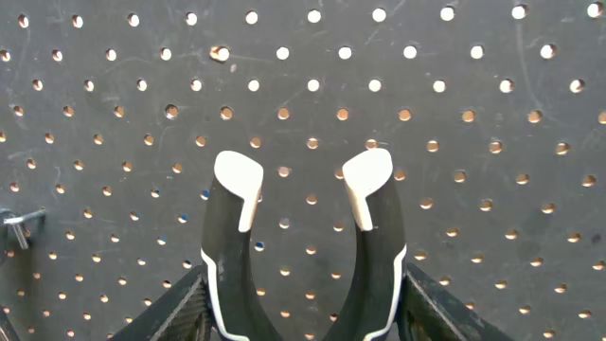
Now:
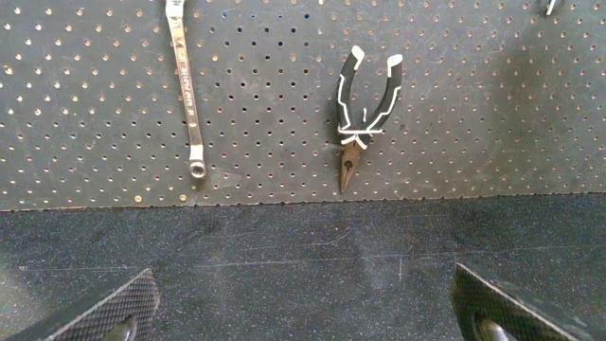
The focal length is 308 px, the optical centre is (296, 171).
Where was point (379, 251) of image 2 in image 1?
out of view
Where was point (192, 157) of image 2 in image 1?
out of view
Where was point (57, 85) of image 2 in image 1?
out of view
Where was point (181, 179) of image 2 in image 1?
out of view
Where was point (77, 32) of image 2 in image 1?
out of view
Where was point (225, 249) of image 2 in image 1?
out of view
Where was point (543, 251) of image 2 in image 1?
out of view
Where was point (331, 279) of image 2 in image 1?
out of view
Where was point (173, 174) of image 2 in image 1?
out of view
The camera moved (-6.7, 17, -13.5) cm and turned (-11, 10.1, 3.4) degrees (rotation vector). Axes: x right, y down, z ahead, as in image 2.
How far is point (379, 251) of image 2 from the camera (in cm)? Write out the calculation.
Same point in image 1: out of view, so can't triangulate
Depth ≈ 31.1 cm
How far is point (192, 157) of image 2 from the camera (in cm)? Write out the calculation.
Same point in image 1: out of view, so can't triangulate
Depth ≈ 32.7 cm
